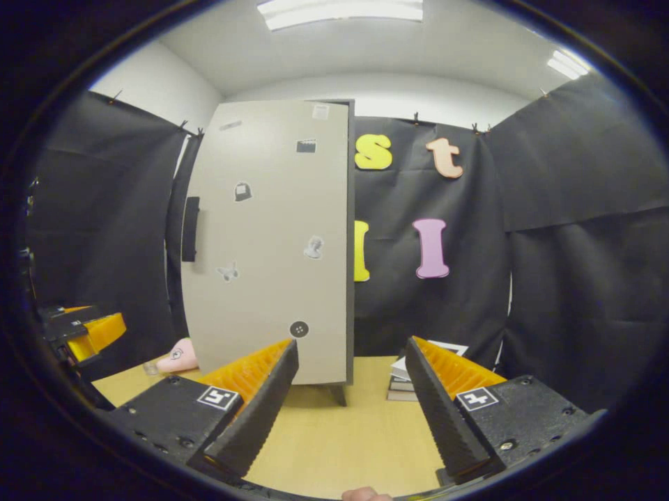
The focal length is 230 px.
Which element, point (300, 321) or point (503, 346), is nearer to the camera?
point (300, 321)

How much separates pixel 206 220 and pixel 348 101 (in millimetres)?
371

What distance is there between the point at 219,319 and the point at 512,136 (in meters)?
1.29

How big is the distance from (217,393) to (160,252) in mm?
1135

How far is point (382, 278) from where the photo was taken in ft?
2.64

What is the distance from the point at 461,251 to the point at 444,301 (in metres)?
0.23

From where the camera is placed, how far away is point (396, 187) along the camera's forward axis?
82.8 cm

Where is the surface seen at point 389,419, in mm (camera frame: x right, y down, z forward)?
(105, 398, 323)

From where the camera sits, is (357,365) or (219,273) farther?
(357,365)

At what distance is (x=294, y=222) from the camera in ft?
1.11

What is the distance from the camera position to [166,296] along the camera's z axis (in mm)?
854

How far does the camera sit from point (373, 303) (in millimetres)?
806

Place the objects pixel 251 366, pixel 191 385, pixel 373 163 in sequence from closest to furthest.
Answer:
1. pixel 191 385
2. pixel 251 366
3. pixel 373 163

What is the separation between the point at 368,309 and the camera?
80.8cm

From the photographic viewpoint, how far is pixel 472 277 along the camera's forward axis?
0.75 m

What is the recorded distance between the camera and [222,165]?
12.88 inches

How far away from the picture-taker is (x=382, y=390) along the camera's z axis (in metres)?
0.46

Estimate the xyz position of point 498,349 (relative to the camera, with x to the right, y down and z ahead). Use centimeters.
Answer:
(76.3, 53.0, 73.9)

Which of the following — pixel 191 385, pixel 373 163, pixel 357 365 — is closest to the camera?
pixel 191 385

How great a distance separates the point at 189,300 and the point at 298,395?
39.0 centimetres

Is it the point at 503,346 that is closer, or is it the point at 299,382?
the point at 299,382

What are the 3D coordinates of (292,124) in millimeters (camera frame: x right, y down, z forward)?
(-81, -261, 344)

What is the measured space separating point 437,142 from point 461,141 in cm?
11.7
